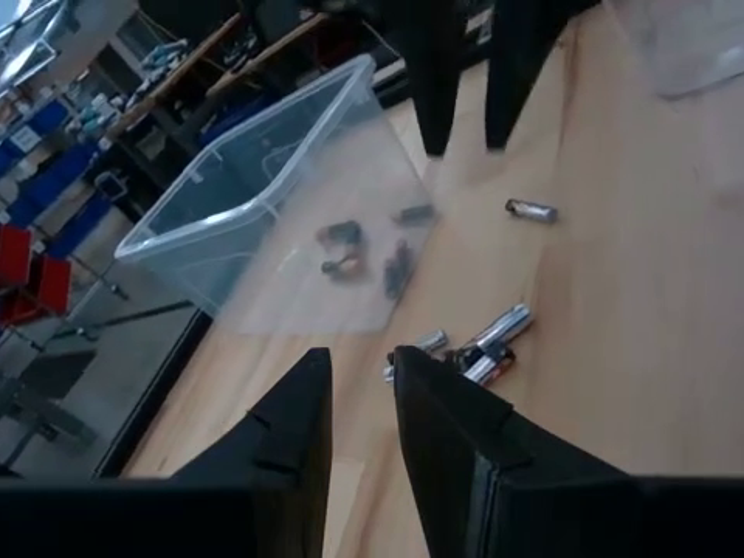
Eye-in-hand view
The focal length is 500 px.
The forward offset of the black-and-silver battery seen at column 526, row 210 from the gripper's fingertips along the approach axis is 270mm.
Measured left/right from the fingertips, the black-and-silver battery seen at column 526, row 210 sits 148mm to the right.
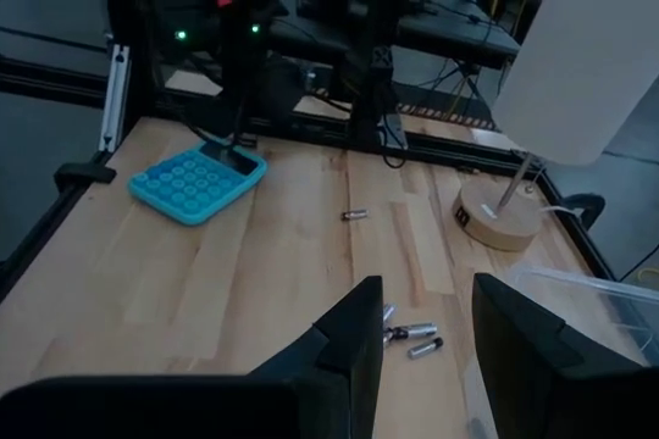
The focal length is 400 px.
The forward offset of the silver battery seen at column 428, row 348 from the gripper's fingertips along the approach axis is 265mm.
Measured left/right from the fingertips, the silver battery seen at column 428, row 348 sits 39mm to the right.
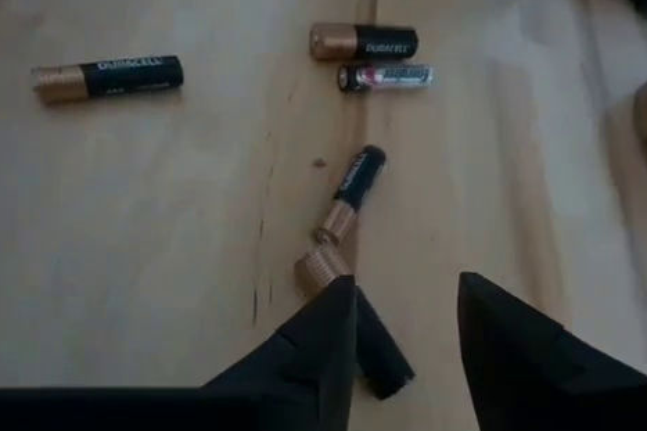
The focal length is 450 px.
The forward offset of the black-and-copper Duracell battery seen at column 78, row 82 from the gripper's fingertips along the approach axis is 50mm.
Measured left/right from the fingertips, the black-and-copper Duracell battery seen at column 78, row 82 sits 98mm to the left.
